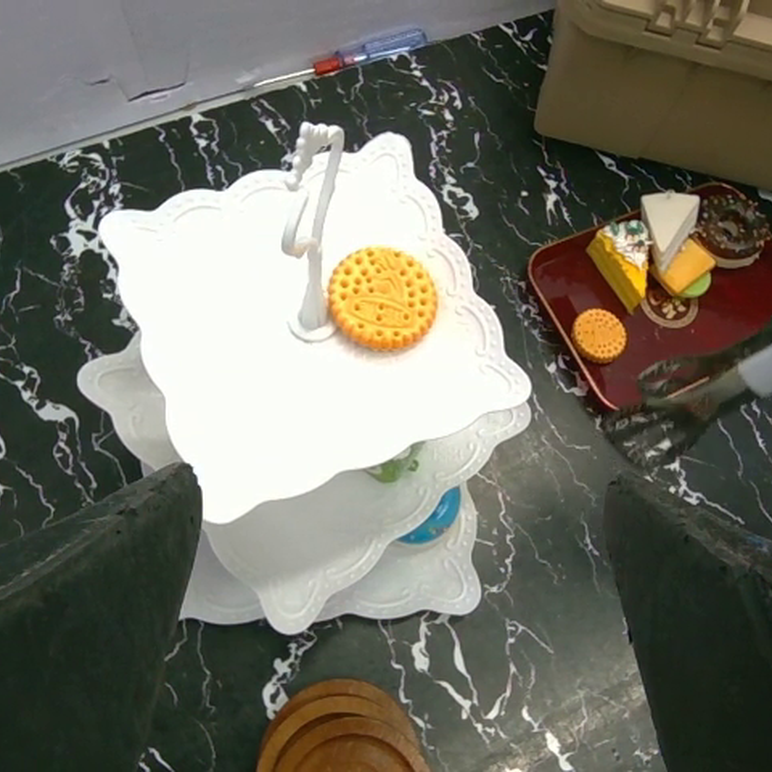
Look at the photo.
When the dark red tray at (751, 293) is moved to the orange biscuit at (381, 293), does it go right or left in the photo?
left
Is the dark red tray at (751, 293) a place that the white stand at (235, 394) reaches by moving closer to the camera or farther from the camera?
farther
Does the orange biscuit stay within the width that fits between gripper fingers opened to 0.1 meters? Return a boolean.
True
